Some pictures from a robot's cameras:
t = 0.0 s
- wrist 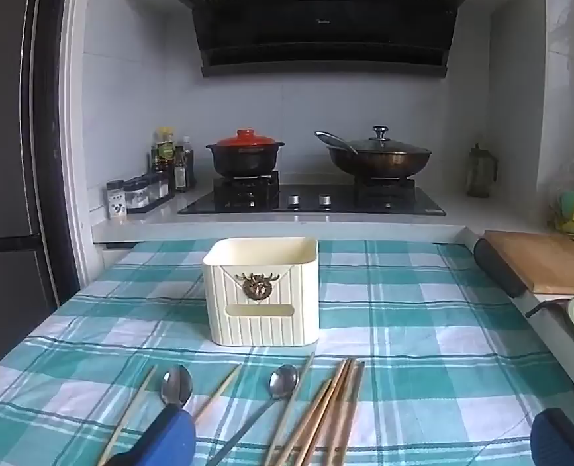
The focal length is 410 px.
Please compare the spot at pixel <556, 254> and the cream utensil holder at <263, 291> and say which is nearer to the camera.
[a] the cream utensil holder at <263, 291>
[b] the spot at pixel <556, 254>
a
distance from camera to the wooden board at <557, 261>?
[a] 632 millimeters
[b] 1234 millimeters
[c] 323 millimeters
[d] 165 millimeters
a
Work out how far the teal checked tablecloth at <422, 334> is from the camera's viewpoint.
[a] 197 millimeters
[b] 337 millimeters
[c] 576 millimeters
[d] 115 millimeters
c
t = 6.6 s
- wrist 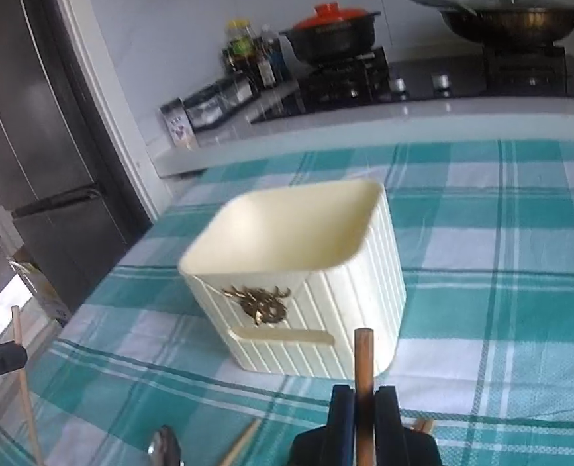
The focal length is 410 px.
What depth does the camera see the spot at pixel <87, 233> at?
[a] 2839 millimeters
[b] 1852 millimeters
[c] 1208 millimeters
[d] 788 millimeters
c
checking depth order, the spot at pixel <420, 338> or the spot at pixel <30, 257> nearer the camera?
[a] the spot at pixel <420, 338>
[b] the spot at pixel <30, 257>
a
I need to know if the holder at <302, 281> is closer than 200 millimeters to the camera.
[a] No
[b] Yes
a
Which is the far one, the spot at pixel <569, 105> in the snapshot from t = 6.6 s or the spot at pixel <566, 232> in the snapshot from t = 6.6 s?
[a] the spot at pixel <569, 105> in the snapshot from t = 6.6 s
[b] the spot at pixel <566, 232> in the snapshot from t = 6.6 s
a
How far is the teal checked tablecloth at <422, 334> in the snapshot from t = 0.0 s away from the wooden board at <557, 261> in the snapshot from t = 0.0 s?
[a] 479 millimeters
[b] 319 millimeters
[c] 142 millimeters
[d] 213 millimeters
b
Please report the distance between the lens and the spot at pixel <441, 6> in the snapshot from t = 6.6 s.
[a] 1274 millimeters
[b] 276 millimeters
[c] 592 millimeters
c
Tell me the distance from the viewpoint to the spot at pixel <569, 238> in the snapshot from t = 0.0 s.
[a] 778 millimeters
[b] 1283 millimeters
a
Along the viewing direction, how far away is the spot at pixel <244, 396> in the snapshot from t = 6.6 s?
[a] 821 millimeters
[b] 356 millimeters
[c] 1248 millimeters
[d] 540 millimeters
b
